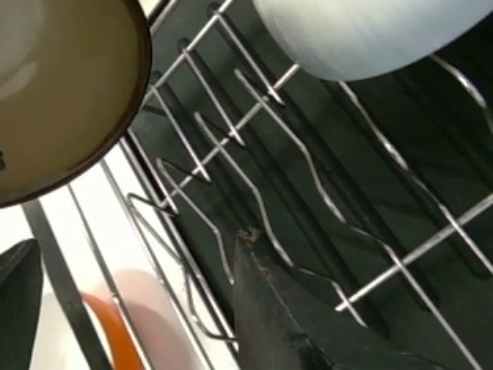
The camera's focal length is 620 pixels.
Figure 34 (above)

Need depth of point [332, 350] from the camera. That's 8.4 centimeters.
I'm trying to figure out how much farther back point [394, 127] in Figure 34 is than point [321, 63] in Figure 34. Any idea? Approximately 8.7 centimeters.
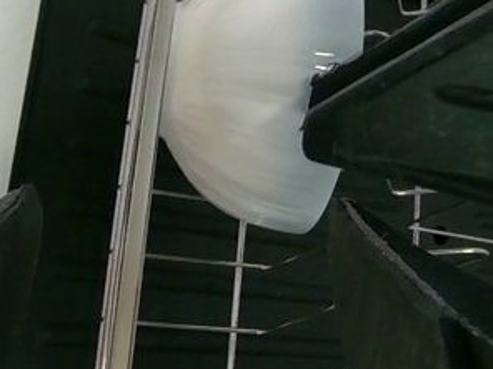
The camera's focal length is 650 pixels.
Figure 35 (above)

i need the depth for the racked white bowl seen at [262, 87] I'd say 21.6 centimeters.
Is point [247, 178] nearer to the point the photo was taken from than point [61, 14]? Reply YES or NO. YES.
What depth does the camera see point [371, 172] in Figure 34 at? Somewhere near 32.9 centimeters.
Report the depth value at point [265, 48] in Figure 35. I'd estimate 21.6 centimeters.
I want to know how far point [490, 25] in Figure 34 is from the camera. Looks like 29.8 centimeters.
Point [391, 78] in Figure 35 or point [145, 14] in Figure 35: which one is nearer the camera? Point [391, 78] in Figure 35 is nearer.
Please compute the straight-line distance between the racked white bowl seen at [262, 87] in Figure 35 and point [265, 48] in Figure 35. Roughly 1.3 centimeters in a straight line.
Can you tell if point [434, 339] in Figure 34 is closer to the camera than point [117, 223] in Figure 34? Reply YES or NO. YES.
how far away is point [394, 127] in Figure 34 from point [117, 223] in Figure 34 My estimate is 23.5 centimeters.
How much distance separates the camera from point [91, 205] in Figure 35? Close to 30.1 centimeters.
